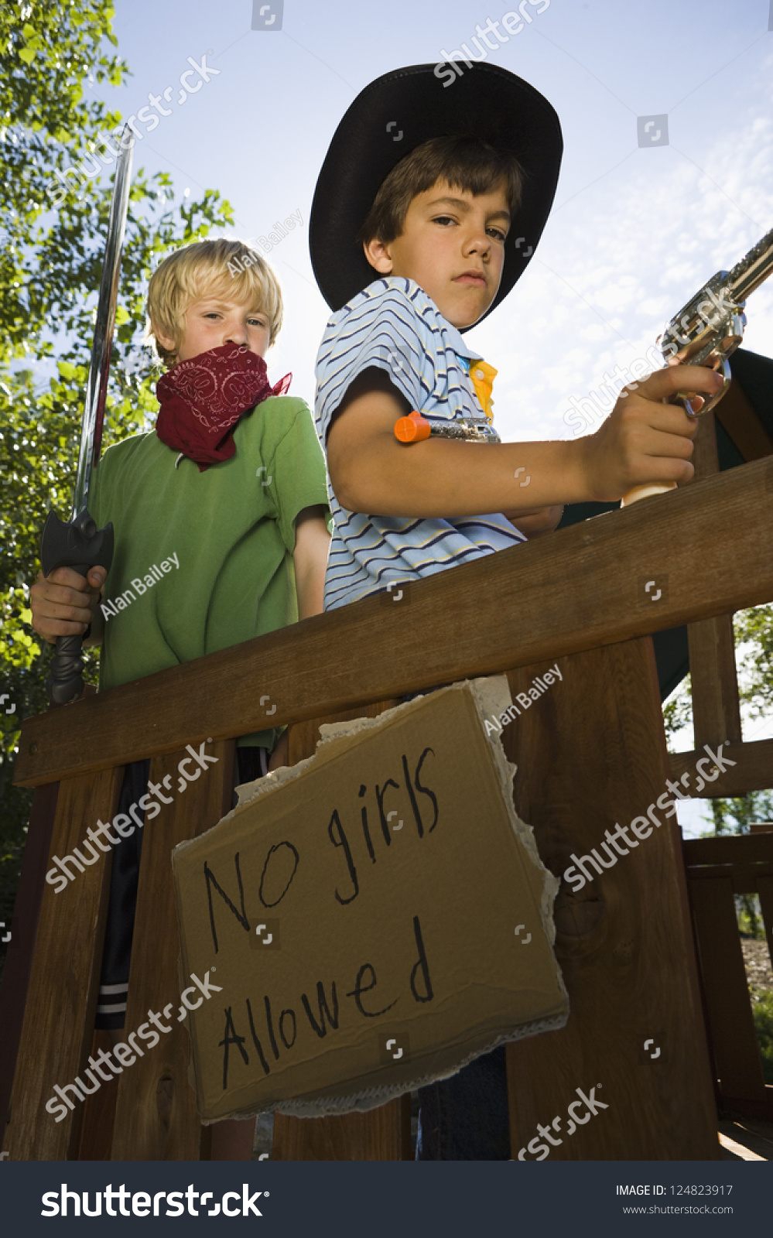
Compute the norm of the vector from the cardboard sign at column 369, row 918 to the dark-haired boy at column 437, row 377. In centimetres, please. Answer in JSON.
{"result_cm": 61}
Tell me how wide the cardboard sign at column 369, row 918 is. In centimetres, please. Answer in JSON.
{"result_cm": 45}
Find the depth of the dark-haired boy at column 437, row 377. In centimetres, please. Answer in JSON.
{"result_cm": 144}
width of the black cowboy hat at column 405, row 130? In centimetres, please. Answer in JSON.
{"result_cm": 33}
